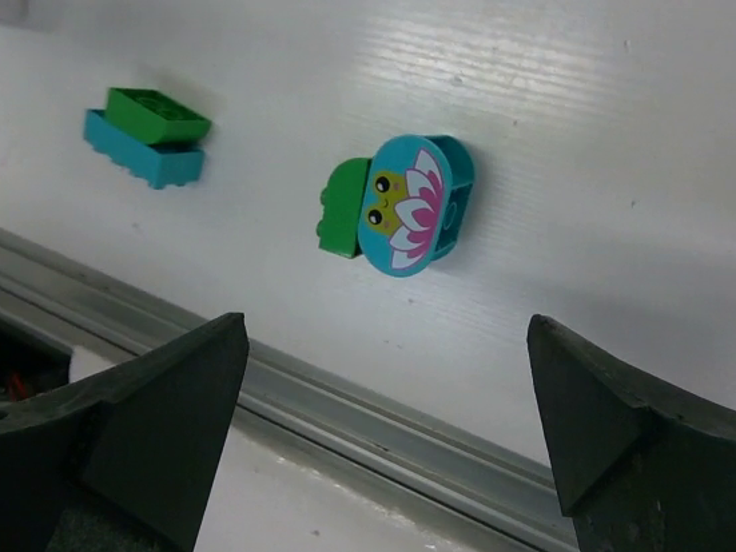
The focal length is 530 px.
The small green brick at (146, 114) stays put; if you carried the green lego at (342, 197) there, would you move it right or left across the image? Left
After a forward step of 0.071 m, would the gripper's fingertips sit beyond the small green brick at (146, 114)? Nope
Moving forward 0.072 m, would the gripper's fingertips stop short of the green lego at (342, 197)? Yep
